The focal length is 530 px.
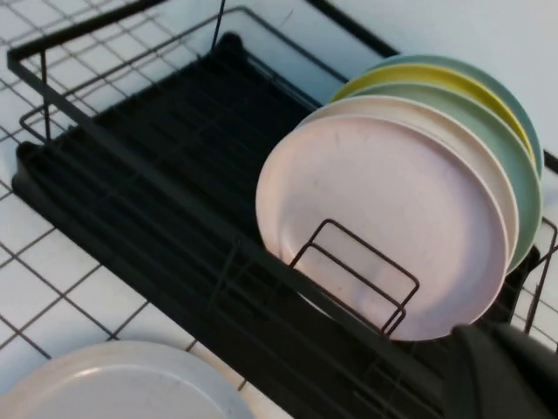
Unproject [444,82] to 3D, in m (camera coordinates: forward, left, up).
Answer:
(0.402, -0.130, 0.101)

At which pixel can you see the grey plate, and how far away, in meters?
[114, 384], 0.381 meters

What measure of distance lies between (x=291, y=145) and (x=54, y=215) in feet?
0.685

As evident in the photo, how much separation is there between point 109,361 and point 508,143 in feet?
1.055

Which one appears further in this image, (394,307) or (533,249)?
(533,249)

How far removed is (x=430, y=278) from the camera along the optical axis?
383 millimetres

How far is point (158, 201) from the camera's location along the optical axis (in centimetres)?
47.5

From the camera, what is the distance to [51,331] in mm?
391

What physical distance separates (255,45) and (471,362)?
61.1 cm

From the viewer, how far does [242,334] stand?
42.2 centimetres

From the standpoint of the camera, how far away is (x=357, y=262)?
0.404 m

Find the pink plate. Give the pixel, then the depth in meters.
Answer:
(384, 219), 0.372 meters

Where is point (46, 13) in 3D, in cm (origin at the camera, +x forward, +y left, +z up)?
(58.8, 24.9, 22.4)

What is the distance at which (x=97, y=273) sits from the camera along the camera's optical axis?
1.408ft

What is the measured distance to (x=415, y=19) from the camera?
556 mm

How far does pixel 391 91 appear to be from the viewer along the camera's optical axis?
0.382 metres

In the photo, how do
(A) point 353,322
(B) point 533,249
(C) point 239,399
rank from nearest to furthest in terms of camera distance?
(A) point 353,322
(C) point 239,399
(B) point 533,249

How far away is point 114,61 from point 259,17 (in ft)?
0.604

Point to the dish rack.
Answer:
[158, 175]

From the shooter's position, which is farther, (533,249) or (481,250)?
(533,249)
